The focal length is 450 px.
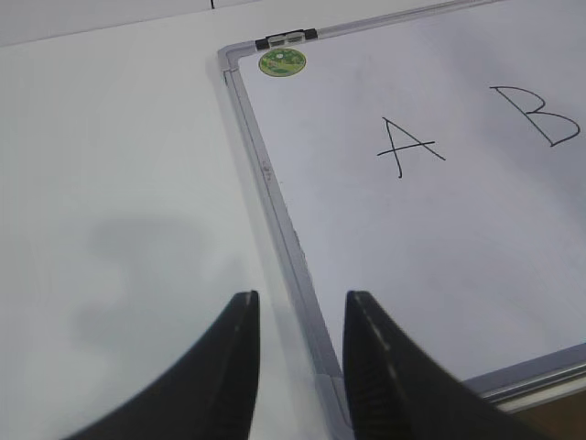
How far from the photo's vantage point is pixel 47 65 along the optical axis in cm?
50.9

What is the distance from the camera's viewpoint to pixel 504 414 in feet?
0.224

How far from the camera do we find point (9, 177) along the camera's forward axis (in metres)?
0.409

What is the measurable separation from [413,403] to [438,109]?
0.415 m

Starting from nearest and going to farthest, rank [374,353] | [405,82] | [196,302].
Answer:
1. [374,353]
2. [196,302]
3. [405,82]

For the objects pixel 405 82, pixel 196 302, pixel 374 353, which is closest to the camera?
pixel 374 353

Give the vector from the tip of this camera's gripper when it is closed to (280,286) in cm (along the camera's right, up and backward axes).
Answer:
(-1.2, -2.6, -21.7)

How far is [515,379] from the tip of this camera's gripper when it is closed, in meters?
0.226

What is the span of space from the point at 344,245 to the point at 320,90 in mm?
190

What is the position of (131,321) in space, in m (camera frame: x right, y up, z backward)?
(-0.115, -0.083, -0.323)

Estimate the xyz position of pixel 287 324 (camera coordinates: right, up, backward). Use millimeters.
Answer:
(-4, -85, -318)

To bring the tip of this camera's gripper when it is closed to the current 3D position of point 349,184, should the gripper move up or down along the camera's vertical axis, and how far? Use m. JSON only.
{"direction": "up", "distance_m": 0.053}

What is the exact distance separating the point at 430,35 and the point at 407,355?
509 millimetres

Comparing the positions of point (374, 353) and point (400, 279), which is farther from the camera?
point (400, 279)

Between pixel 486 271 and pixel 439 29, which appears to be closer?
pixel 486 271

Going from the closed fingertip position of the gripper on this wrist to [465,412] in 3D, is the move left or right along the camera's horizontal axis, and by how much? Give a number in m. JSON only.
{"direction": "right", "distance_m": 0.023}

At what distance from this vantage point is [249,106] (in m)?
0.457

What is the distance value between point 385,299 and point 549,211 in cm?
16.2

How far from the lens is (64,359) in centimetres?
30.8

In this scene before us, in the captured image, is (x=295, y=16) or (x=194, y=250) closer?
(x=194, y=250)

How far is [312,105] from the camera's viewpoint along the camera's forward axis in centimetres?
45.5

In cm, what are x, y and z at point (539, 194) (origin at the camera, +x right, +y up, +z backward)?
(20.6, 0.9, -37.9)

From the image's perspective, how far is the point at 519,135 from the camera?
0.422 meters

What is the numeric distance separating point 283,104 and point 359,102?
0.077 metres

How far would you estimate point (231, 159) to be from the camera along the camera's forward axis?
0.417 meters

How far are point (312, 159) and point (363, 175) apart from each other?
0.049 meters

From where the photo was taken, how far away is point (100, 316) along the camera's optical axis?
32.6 cm
